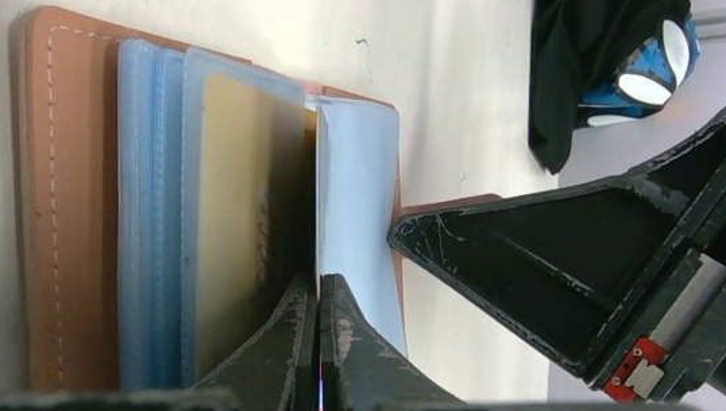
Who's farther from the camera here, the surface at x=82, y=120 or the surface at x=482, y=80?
Comparing how far the surface at x=82, y=120 and the surface at x=482, y=80 are from the camera, the farther is the surface at x=482, y=80.
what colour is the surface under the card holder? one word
white
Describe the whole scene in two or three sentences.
An open tan-brown card holder with stitched edges and clear bluish plastic sleeves lies on a pale surface, with a yellowish card in one sleeve. Dark, scuffed gripper fingers reach in from the bottom and the right, the bottom ones closing around a thin upright sleeve or card. Some black fabric and a blue, black and white item sit at the top right.
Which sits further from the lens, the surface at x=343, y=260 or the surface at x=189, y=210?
As for the surface at x=189, y=210 and the surface at x=343, y=260, the farther away is the surface at x=343, y=260.
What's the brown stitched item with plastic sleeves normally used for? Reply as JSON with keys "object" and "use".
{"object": "card holder", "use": "storing and carrying cards"}
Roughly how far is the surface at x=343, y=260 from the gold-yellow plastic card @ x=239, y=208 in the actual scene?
The real-world distance between the surface at x=343, y=260 and the gold-yellow plastic card @ x=239, y=208 is approximately 0.062 m.
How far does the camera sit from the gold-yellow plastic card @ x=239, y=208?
From the viewpoint of this photo, the gold-yellow plastic card @ x=239, y=208 is 0.128 m away.
